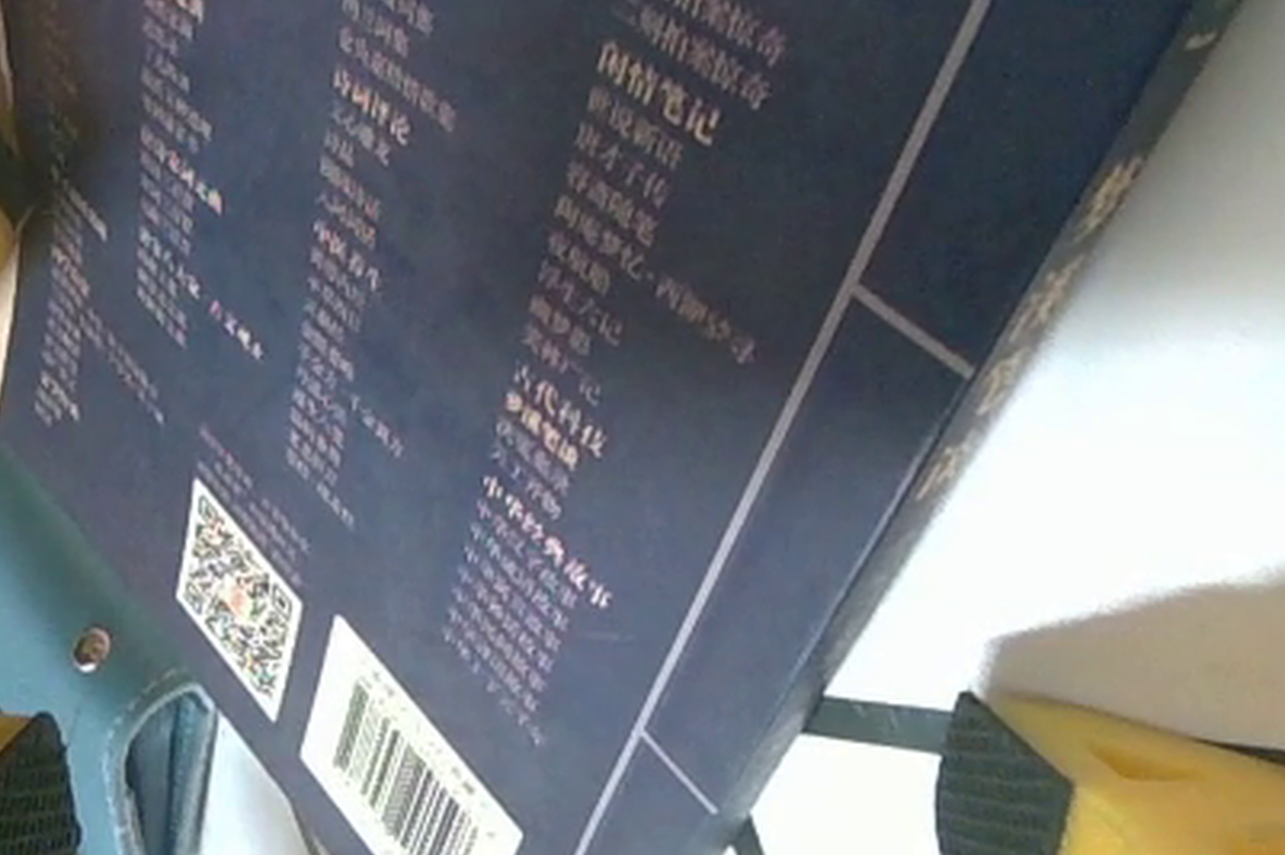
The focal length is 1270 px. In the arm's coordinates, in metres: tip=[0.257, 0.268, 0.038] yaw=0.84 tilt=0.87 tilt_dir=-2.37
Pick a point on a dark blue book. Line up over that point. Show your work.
Dark blue book: at (511, 104)
Where the gripper would land: (673, 665)
Gap right in the image ≈ -0.017 m
Gap up in the image ≈ 0.045 m
Image right, in the arm's axes = (cos(yaw), sin(yaw)) = (cos(0.84), sin(0.84)) = (0.667, 0.745)
Image up, in the arm's axes = (-sin(yaw), cos(yaw)) = (-0.745, 0.667)
Move = gap right × image right + gap up × image up = -0.017 × (0.667, 0.745) + 0.045 × (-0.745, 0.667) = (-0.045, 0.017) m
Goal = tip + move = (0.257, 0.268) + (-0.045, 0.017) = (0.212, 0.285) m
Distance to move = √((-0.045)² + 0.017²) = 0.048 m
Lined up to begin with (within 0.02 m)? 0.048 ≥ 0.02, so no
